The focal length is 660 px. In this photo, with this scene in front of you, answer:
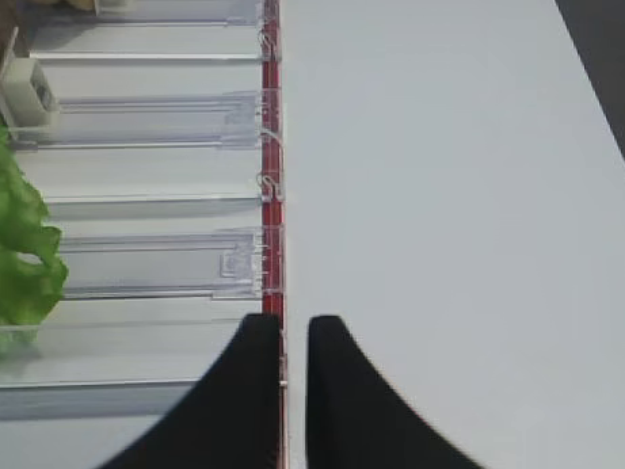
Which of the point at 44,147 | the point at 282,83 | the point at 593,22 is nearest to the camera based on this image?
the point at 44,147

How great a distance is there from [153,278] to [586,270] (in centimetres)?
21.7

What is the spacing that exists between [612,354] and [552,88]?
0.181m

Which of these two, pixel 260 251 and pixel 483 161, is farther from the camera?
pixel 483 161

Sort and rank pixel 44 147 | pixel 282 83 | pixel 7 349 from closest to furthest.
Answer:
pixel 7 349 < pixel 44 147 < pixel 282 83

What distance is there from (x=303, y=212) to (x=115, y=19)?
0.209 metres

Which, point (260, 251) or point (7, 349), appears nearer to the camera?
point (7, 349)

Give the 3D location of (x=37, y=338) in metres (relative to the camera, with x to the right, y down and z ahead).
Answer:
(-0.128, 0.048, 0.309)

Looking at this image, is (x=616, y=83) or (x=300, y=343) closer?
(x=300, y=343)

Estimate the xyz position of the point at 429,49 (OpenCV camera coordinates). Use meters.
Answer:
(0.077, -0.123, 0.437)

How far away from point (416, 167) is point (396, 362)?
121 mm

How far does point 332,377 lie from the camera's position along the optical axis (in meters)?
0.094

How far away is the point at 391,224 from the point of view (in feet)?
1.156

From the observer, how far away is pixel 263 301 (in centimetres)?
32.2

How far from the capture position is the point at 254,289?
32.6 centimetres

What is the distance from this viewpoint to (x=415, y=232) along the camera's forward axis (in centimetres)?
35.0

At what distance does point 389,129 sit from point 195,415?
1.074ft

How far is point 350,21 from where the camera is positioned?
1.485 feet

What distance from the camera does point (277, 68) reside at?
16.64 inches

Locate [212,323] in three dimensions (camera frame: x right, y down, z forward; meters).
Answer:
(-0.048, 0.042, 0.315)

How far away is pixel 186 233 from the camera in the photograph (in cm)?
34.5

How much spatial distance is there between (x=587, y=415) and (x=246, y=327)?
23.5 cm

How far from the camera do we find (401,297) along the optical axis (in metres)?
0.327
